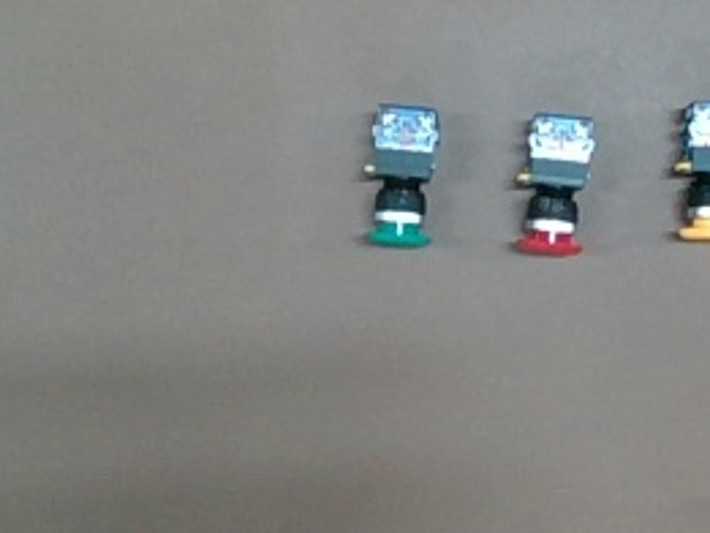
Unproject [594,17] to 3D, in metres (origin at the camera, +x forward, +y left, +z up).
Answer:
(0.607, -0.140, 0.145)

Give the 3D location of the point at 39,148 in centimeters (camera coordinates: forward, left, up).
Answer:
(65.1, 18.3, 6.9)

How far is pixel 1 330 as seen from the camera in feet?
2.17

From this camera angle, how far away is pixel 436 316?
63.0 centimetres

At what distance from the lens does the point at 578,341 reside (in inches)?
24.46

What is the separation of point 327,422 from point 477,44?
0.794ft

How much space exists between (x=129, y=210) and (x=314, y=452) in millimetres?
181

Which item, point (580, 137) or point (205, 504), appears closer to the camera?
point (580, 137)

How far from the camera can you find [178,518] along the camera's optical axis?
65.7 cm

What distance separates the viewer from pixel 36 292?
2.156ft

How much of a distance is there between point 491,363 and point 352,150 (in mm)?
150

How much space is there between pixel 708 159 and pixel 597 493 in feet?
0.70

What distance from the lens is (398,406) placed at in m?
0.64

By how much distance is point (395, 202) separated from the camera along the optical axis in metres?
0.60

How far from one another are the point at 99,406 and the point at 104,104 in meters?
0.18

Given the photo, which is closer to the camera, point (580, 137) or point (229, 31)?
point (580, 137)

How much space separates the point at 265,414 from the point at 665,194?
0.899 ft

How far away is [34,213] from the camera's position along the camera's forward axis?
65.4 cm

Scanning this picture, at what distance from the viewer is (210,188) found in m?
0.64

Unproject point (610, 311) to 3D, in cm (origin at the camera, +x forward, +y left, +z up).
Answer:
(61.8, -15.4, -2.7)
